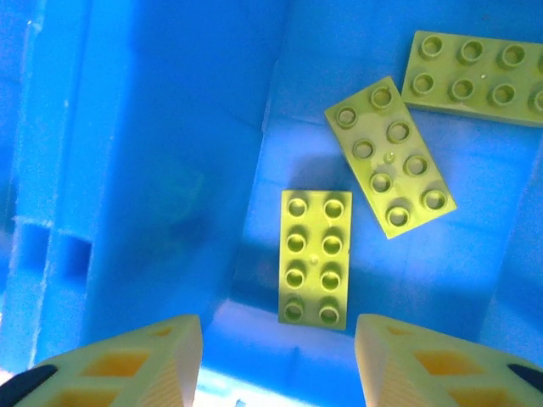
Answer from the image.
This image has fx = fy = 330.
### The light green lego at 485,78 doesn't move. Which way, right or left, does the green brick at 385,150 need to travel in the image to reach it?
Right

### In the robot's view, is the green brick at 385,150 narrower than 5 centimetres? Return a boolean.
True

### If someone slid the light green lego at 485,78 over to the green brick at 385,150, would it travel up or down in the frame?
Down

